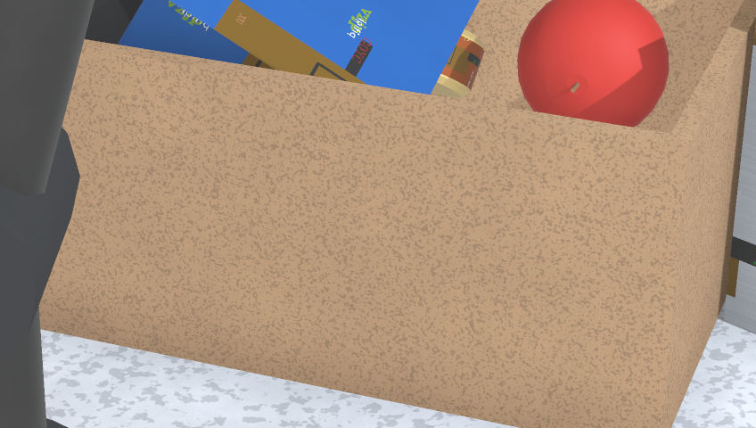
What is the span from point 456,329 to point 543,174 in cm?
10.2

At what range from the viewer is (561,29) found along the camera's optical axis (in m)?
1.15

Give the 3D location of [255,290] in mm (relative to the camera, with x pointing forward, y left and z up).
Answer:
(1085, 63, -39)

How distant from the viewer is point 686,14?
1.25 meters

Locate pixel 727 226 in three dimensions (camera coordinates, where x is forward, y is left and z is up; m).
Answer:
(1.140, -0.188, -0.006)

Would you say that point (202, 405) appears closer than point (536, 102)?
Yes

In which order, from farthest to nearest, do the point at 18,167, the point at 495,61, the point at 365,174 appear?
1. the point at 495,61
2. the point at 365,174
3. the point at 18,167

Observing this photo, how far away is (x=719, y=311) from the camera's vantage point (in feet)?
3.83

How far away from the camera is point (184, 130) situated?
1.06 m

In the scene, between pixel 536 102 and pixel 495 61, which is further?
pixel 495 61

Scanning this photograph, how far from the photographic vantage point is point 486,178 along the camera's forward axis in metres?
1.01

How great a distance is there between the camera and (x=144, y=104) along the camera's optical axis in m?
1.06

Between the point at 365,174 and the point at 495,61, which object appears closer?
the point at 365,174

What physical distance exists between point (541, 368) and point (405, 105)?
0.15m

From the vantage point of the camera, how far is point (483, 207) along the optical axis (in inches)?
40.09

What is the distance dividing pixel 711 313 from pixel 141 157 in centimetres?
31.8

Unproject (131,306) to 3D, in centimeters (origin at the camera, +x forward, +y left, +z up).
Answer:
(111.7, 13.0, -4.9)

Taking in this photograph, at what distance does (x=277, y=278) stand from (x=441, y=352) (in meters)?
0.09

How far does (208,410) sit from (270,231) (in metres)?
0.10

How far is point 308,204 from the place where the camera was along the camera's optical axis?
1051 millimetres

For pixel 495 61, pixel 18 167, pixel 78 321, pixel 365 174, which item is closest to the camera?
pixel 18 167

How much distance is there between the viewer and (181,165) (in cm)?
106.7

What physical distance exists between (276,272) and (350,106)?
0.11 metres
